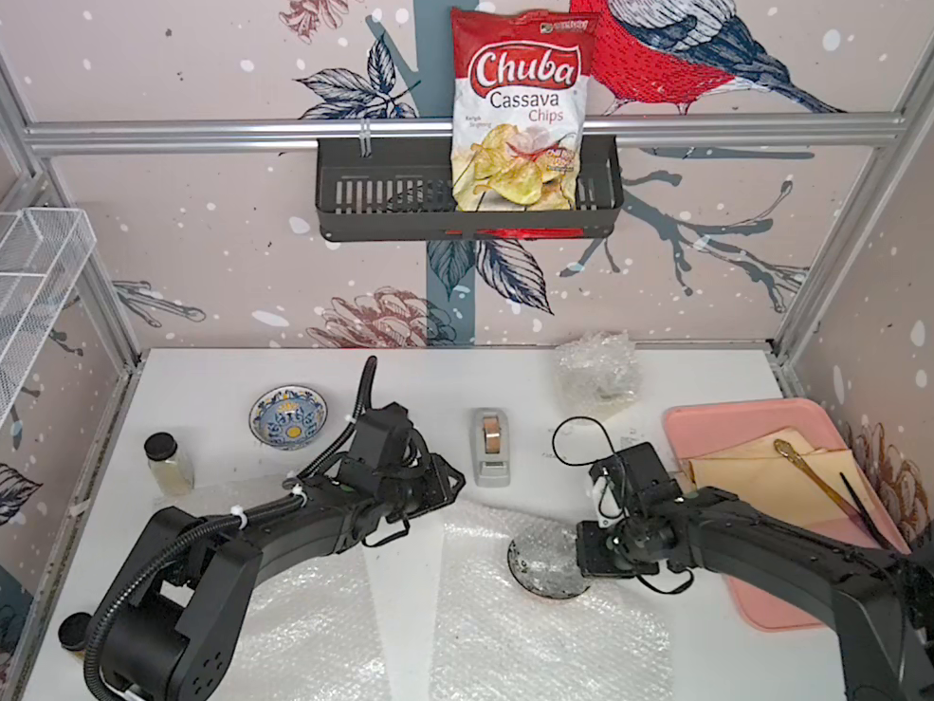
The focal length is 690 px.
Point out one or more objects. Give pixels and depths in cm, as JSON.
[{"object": "gold spoon", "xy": [780, 445], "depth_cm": 108.4}]
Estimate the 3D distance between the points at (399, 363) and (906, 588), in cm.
88.0
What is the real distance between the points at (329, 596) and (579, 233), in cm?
59.2
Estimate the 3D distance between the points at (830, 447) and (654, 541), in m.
0.56
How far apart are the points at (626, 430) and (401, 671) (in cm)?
52.1
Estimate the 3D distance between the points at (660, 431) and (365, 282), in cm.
54.7
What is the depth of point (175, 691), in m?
0.48
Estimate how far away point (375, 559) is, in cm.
96.9
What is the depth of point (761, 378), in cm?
121.5
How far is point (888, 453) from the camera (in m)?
1.01
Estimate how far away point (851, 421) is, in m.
1.10
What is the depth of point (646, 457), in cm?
76.2
